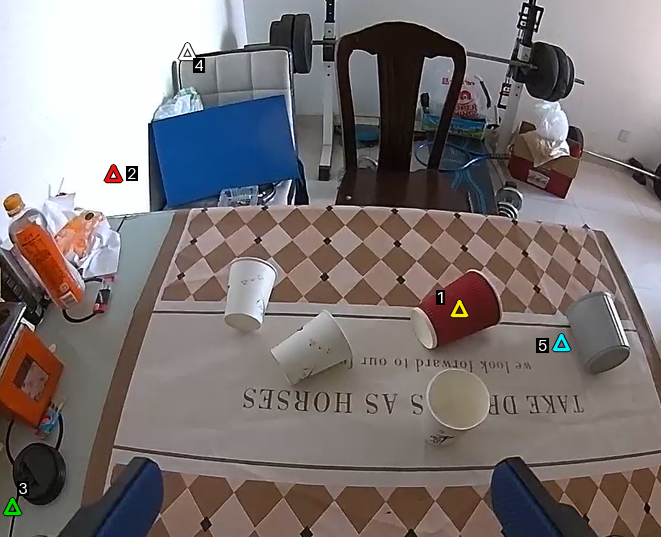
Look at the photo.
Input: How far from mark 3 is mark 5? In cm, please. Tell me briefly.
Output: Close to 88.2 cm.
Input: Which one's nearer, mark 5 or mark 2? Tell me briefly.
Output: Closer: mark 5
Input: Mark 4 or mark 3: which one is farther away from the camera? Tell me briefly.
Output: Mark 4, by depth.
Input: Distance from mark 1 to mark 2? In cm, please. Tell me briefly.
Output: ~92.6 cm
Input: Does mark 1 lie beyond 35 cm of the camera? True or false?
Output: true
